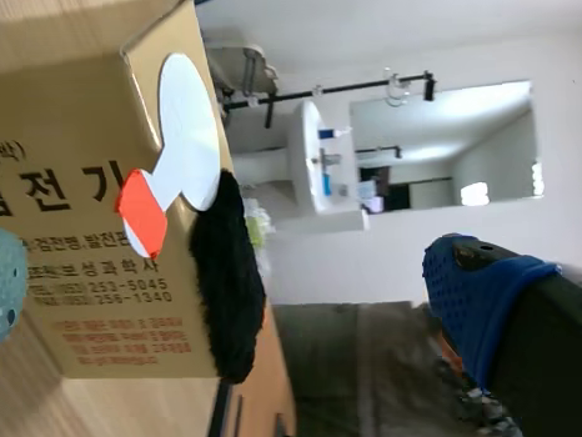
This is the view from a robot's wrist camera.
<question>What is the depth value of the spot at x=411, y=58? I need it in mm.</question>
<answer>2599 millimetres</answer>
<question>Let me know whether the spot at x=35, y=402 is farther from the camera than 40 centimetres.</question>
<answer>no</answer>
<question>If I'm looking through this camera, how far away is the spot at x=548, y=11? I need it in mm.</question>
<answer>2241 millimetres</answer>
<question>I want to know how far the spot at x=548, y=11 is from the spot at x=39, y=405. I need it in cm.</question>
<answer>258.2 centimetres</answer>
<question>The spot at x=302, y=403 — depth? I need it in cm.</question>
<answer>113.0 centimetres</answer>
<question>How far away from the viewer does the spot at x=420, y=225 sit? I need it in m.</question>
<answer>2.611 metres</answer>
